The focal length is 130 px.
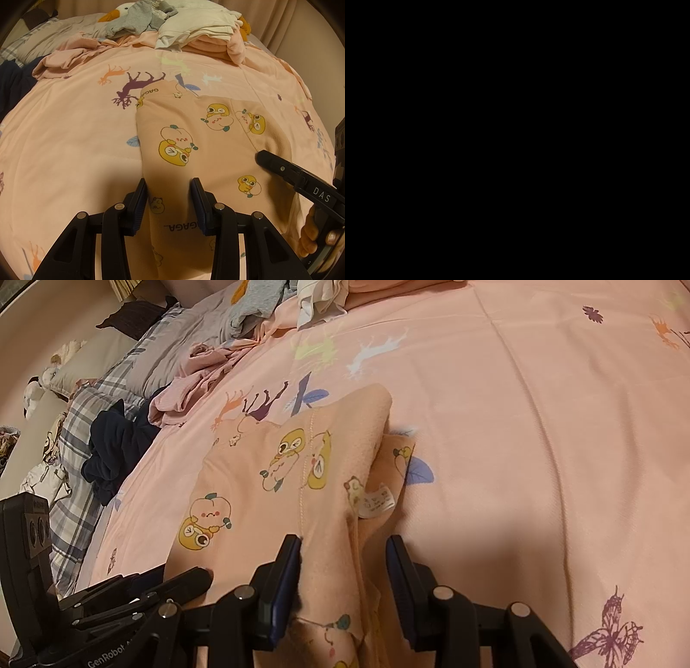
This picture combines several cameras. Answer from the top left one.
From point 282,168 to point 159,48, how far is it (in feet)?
1.312

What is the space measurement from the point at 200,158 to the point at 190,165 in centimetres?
1.7

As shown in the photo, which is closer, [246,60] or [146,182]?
[146,182]

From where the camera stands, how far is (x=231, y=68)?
0.322m

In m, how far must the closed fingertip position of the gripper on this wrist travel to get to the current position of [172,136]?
0.047

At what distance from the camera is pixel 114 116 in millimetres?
179

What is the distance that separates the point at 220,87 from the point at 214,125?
0.154 meters

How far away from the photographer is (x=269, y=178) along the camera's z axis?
11.7 cm

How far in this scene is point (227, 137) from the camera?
0.152 m

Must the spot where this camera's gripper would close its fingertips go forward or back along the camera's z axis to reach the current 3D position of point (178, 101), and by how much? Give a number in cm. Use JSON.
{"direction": "forward", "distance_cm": 3.0}

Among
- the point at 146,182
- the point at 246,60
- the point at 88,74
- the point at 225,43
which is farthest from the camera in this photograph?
the point at 246,60

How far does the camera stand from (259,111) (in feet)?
0.514

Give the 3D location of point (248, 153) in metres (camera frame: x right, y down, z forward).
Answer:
(0.091, 0.006, 0.140)

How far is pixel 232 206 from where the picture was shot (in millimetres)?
106

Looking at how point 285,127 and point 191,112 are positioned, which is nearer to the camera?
point 191,112

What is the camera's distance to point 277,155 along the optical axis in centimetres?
12.6

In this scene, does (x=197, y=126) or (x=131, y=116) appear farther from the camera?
(x=131, y=116)

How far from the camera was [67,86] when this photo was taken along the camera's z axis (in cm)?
19.2

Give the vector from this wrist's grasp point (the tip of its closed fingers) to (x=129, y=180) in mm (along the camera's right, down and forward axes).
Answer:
(-45, 0, 4)

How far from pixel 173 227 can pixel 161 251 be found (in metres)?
0.026

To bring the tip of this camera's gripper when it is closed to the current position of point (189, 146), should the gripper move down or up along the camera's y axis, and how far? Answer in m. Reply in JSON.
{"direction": "up", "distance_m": 0.036}

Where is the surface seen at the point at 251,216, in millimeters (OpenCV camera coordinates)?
(51, 44, 67)

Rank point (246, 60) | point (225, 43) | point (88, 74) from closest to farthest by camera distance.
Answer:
point (88, 74) → point (225, 43) → point (246, 60)

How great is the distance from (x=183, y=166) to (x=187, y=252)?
0.250 feet

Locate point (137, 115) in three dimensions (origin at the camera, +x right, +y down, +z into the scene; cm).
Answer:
(-4.2, -3.9, 15.4)

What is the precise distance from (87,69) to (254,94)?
420 mm

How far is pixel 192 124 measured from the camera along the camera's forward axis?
0.155 meters
